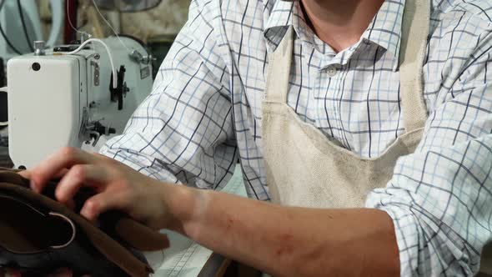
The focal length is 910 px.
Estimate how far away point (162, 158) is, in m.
1.061
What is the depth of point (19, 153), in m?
1.252
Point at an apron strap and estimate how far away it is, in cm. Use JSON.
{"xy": [280, 69], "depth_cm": 108.7}
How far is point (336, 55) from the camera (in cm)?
105.5
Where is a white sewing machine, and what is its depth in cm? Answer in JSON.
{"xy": [72, 97], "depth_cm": 121.9}
